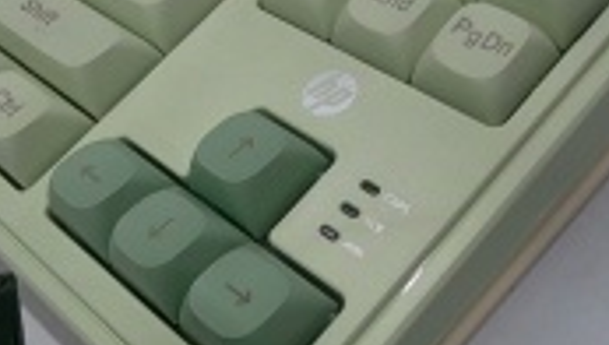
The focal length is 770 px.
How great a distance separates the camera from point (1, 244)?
0.453 ft

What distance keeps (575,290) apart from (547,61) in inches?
1.55

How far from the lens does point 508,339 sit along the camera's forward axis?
12.7cm

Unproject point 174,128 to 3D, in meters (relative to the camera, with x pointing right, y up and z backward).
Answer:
(-0.023, 0.008, -0.140)

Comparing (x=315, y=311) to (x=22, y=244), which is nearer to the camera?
(x=315, y=311)

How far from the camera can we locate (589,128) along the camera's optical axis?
0.414 feet

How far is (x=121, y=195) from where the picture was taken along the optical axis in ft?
0.418

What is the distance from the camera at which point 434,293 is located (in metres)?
0.112

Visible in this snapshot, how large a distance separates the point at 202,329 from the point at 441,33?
0.204 ft

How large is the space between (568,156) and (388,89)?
3.2cm

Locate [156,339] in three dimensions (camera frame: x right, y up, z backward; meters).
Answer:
(-0.023, -0.026, -0.116)

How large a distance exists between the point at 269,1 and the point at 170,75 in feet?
0.078

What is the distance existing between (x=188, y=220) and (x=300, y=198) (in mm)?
18

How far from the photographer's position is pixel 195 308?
0.363 feet

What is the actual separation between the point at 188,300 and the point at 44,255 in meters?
0.035

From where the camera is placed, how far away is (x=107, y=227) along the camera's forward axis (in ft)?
0.414

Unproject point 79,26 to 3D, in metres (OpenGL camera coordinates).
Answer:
(-0.044, 0.028, -0.156)

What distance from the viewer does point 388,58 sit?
13.3 cm

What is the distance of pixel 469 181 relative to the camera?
0.118 m
